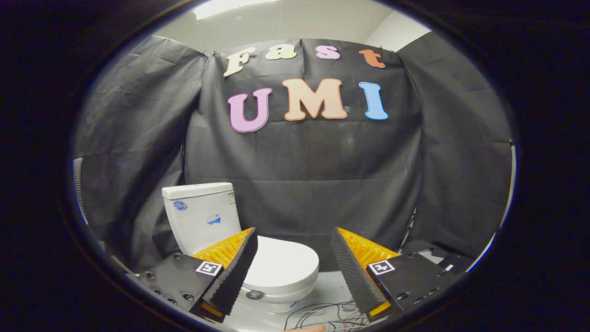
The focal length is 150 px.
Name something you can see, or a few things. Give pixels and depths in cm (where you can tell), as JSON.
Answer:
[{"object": "tank", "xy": [200, 211], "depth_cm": 45.7}, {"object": "pale floor", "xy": [329, 286]}, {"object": "white toilet", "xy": [276, 295]}]

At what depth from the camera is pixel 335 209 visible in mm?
765

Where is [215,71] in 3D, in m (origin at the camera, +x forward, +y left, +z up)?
(0.762, 0.639, 0.887)

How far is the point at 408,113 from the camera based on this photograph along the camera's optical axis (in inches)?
26.48

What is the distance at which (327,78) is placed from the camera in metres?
0.700

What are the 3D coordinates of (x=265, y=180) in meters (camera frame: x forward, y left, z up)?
(0.791, 0.177, -0.049)

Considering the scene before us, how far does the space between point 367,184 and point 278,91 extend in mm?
767

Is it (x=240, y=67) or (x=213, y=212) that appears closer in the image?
(x=213, y=212)

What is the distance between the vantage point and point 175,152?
734mm

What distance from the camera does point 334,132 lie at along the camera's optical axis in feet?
2.401

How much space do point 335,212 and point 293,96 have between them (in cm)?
75.5

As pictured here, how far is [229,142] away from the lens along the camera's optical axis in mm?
810

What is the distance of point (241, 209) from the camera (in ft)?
2.647

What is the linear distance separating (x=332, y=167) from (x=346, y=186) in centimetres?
14.1

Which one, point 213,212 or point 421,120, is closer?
point 213,212

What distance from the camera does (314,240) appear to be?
78.1 centimetres

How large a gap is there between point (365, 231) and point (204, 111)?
1.346 meters

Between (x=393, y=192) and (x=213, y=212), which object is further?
(x=393, y=192)
